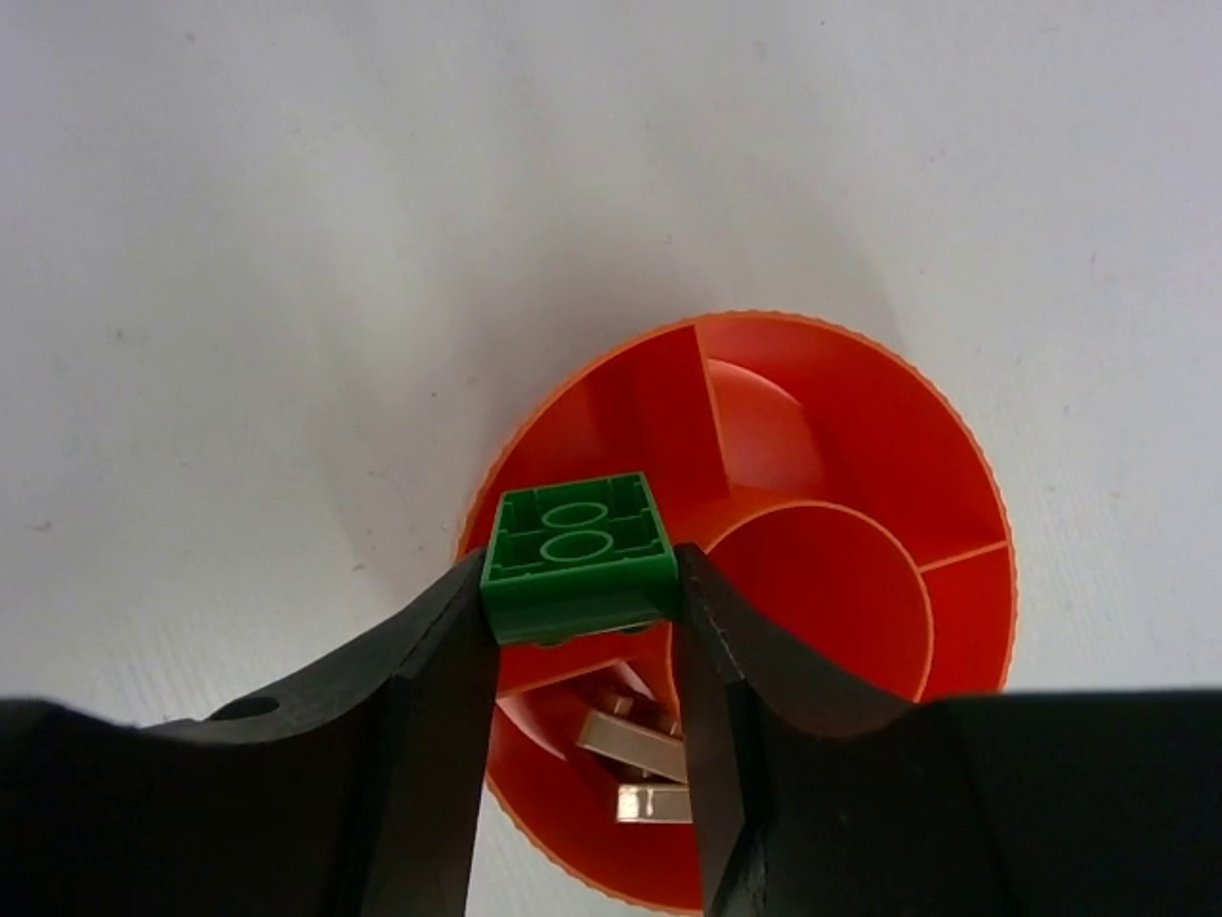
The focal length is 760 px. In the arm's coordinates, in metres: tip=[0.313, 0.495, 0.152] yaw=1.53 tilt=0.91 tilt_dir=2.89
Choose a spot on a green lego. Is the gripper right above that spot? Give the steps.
Green lego: pixel (579, 562)
Where the gripper would land: (588, 561)
Error right in the picture ≈ -0.006 m
Error up in the picture ≈ 0.003 m
Picture right, in the arm's axes = (cos(yaw), sin(yaw)) = (cos(1.53), sin(1.53)) = (0.041, 0.999)
Picture up, in the arm's axes = (-sin(yaw), cos(yaw)) = (-0.999, 0.041)
Move = error right × picture right + error up × picture up = -0.006 × (0.041, 0.999) + 0.003 × (-0.999, 0.041) = (-0.003, -0.006) m
Goal = tip + move = (0.313, 0.495) + (-0.003, -0.006) = (0.310, 0.489) m
Distance to move = √((-0.003)² + (-0.006)²) = 0.007 m
Lined up (within 0.02 m)? 0.007 < 0.02, so yes
